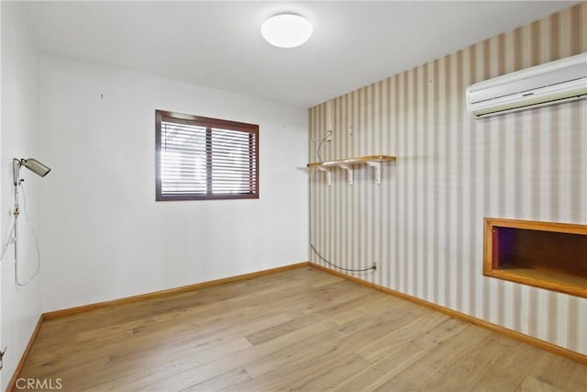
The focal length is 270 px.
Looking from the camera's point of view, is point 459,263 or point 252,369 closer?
point 252,369

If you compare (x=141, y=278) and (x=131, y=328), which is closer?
(x=131, y=328)

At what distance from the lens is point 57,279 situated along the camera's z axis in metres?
2.67

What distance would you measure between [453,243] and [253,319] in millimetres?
2097

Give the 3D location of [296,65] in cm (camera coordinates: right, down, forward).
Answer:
(3, -139, 292)

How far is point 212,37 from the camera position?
237 cm

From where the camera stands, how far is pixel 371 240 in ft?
11.6

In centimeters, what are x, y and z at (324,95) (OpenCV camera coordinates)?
(44, -144, 388)

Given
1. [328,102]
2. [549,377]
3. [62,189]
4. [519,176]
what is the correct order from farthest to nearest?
[328,102], [62,189], [519,176], [549,377]

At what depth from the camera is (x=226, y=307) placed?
2.93 m

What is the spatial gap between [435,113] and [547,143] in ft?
3.19

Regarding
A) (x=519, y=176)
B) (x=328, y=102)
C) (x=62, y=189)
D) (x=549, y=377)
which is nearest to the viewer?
(x=549, y=377)

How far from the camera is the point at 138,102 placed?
3059mm

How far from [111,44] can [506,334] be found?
4302 mm

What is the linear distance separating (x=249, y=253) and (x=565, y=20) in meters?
3.88

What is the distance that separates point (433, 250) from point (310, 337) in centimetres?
156

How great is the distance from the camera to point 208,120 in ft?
11.6

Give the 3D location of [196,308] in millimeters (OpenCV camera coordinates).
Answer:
(-1031, 1192, 2906)

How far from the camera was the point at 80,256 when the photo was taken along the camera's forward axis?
277 centimetres

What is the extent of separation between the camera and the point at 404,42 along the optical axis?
249 cm

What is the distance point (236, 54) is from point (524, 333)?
3.54 metres

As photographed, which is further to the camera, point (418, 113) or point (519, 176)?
point (418, 113)

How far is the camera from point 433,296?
2.86 meters
